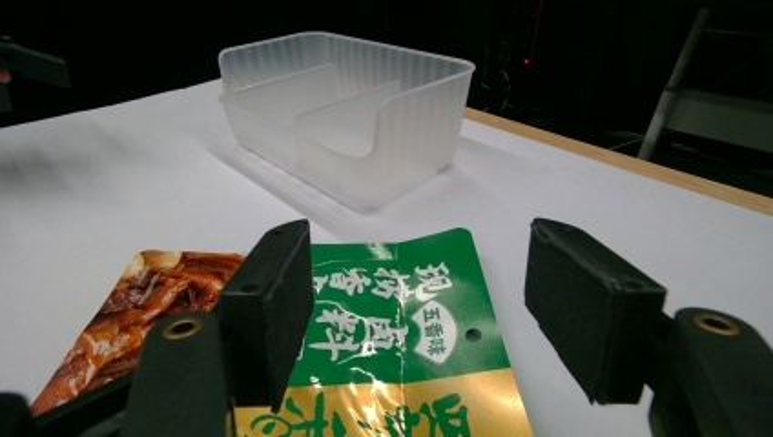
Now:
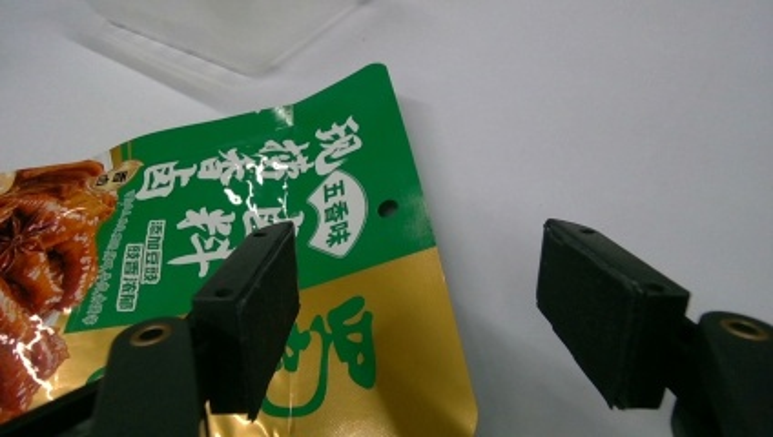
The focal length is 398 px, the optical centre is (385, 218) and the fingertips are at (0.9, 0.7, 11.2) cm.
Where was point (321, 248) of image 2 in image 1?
[424, 355]
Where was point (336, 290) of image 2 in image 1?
[437, 386]
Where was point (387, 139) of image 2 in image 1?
[471, 284]
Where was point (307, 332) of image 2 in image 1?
[417, 413]
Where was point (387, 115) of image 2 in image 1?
[471, 267]
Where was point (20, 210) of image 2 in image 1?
[194, 284]
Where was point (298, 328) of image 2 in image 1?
[409, 410]
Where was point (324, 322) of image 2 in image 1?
[430, 408]
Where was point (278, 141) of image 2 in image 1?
[386, 269]
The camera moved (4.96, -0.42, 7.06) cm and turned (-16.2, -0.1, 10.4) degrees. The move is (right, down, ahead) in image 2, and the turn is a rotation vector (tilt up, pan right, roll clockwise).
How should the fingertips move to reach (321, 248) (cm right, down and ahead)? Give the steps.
Same point in image 1: (424, 355)
Lens distortion: small
Corrected for the turn = (424, 355) rotated by (16.2, 0.1, -10.4) degrees = (436, 229)
Parallax in x = 436 − 321 = 115 px
Pixels from centre = 436 − 385 = 51 px
Depth = (focal length × move right − pixels from centre × move ahead) / parallax = (398 × 4.96 − 51 × 7.06) / 115 = (1974.08 − 360.06) / 115 = 1614.02 / 115 = 14.0 cm
Right of the camera = (x − centre x) × depth / focal length = (321 − 385) × 14.0 / 398 = -2.3 cm
Down from the camera = (y − centre y) × depth / focal length = (248 − 218) × 14.0 / 398 = 1.1 cm
Offset = (right, down, depth) − fingertips = (-2.3, 1.1, 14.0) − (0.9, 0.7, 11.2) = (-3.2, 0.4, 2.8) cm
Between the fingers? no
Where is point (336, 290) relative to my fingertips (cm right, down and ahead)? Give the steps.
Same point in image 1: (437, 386)
Lens distortion: small
Corrected for the turn = (437, 386) rotated by (16.2, 0.1, -10.4) degrees = (452, 254)
Parallax in x = 452 − 336 = 116 px
Pixels from centre = 452 − 385 = 67 px
Depth = (focal length × move right − pixels from centre × move ahead) / parallax = (398 × 4.96 − 67 × 7.06) / 116 = (1974.08 − 473.02) / 116 = 1501.06 / 116 = 12.9 cm
Right of the camera = (x − centre x) × depth / focal length = (336 − 385) × 12.9 / 398 = -1.6 cm
Down from the camera = (y − centre y) × depth / focal length = (290 − 218) × 12.9 / 398 = 2.3 cm
Offset = (right, down, depth) − fingertips = (-1.6, 2.3, 12.9) − (0.9, 0.7, 11.2) = (-2.5, 1.6, 1.7) cm
Between the fingers? no
